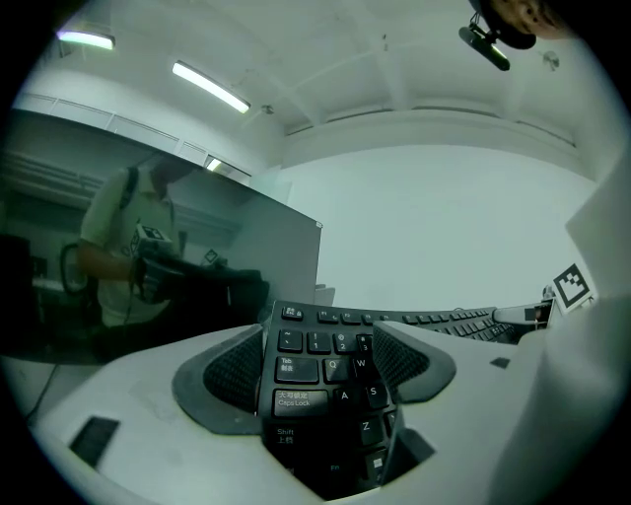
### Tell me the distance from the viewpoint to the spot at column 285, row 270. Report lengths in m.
0.279 metres

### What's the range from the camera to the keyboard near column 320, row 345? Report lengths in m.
0.094 metres

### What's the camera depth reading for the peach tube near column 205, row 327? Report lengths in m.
not in view

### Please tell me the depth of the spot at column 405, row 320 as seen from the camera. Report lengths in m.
0.122 metres

